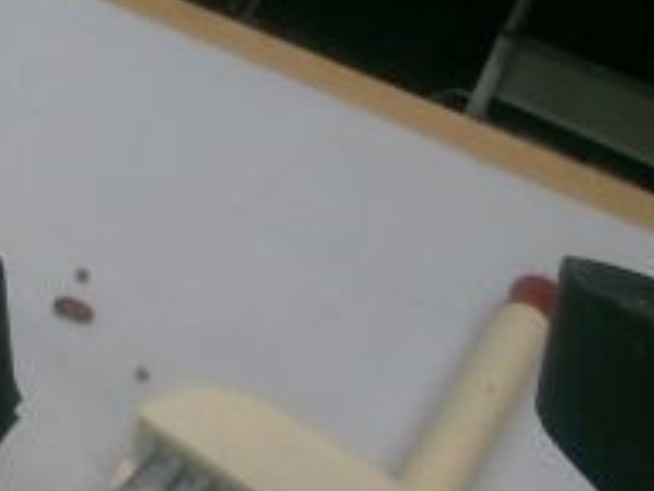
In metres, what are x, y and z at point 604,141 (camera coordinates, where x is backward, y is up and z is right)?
(-1.748, 0.226, 0.599)

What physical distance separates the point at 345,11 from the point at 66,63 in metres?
1.577

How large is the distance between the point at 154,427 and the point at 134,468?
1.3cm

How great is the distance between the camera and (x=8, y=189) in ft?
1.019

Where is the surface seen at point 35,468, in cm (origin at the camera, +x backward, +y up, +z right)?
(-20.8, -6.7, -8.7)

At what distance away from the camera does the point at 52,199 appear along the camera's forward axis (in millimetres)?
313

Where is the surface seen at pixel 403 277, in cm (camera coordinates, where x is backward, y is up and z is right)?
(-34.0, -1.5, 3.3)

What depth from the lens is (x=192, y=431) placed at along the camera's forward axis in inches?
8.27

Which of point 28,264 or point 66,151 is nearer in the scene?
point 28,264

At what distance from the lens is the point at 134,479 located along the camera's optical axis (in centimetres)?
19.9

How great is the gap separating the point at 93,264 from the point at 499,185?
0.240 meters

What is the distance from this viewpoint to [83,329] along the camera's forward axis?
258mm

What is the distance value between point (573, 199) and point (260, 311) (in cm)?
22.9

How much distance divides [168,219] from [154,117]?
0.308 ft

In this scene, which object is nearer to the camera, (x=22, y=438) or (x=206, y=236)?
(x=22, y=438)

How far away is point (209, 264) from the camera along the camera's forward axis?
0.308 m

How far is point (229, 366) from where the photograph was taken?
0.266 m

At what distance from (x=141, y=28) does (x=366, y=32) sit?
1.483 metres

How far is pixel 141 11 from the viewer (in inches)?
21.54

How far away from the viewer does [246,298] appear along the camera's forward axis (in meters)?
0.298

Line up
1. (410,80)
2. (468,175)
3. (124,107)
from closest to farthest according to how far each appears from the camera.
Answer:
(124,107)
(468,175)
(410,80)

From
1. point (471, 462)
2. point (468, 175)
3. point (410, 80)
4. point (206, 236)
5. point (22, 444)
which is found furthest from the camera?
point (410, 80)

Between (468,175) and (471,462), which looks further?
(468,175)
